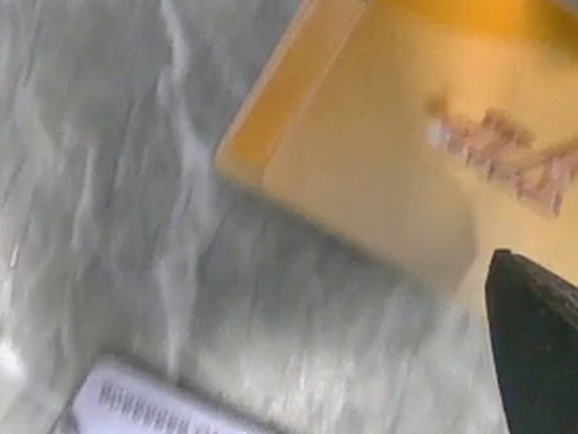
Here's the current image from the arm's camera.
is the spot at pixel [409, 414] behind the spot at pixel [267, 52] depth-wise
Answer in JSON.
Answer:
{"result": true}
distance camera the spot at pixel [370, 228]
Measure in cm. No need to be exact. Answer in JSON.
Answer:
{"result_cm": 16}
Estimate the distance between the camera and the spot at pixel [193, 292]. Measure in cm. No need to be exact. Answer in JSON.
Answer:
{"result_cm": 16}
